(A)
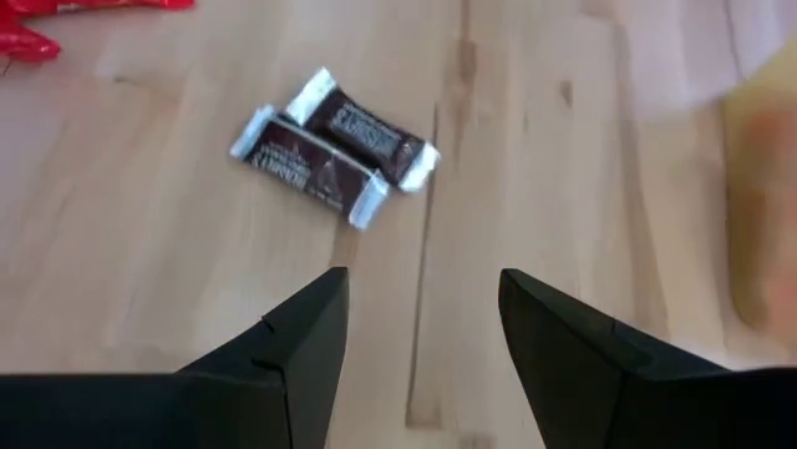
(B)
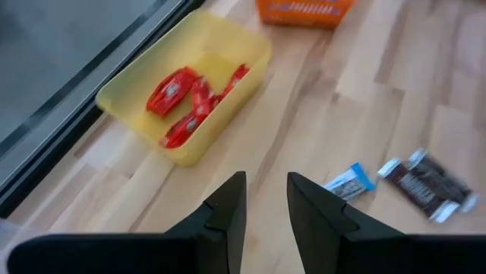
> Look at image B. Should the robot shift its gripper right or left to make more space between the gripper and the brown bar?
left
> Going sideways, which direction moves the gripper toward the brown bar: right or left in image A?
left
